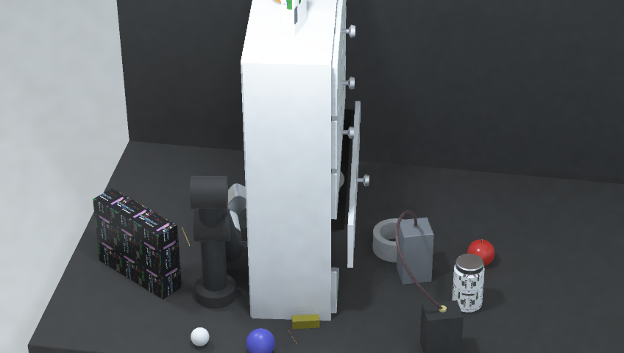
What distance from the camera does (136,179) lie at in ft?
12.28

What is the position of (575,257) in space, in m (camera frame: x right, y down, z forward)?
(0.613, 0.187, 3.468)

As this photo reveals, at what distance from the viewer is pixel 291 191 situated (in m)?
3.10

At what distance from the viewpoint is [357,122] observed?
3.48 metres

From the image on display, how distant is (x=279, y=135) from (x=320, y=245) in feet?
0.94

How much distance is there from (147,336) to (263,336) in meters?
0.27

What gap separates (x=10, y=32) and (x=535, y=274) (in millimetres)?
2891

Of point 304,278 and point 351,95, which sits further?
point 351,95

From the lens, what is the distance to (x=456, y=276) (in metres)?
3.26

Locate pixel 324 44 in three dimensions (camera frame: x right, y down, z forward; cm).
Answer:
(2.6, -26.4, 298.9)

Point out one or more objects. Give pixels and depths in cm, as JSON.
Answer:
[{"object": "ball", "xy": [199, 336], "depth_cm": 319.1}, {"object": "block", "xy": [305, 321], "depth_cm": 325.0}]

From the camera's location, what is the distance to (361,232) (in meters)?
3.56

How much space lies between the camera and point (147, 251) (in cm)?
330.4

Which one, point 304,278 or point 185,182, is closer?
point 304,278

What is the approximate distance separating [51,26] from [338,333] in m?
2.81

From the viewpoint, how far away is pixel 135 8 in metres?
3.71

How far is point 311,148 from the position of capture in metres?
3.03

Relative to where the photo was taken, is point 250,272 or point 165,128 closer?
point 250,272
